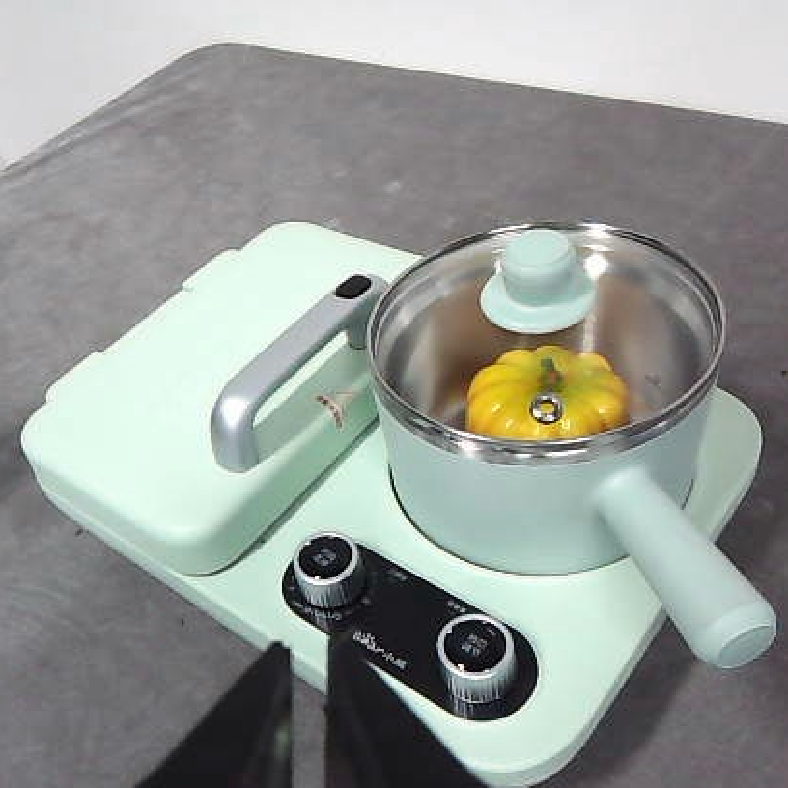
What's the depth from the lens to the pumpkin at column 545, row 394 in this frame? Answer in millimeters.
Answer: About 384 millimeters.
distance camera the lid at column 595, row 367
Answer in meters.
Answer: About 0.426 meters.
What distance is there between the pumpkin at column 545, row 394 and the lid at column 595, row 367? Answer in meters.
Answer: About 0.058 meters.
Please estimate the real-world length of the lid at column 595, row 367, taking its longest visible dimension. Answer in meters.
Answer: About 0.152 meters.
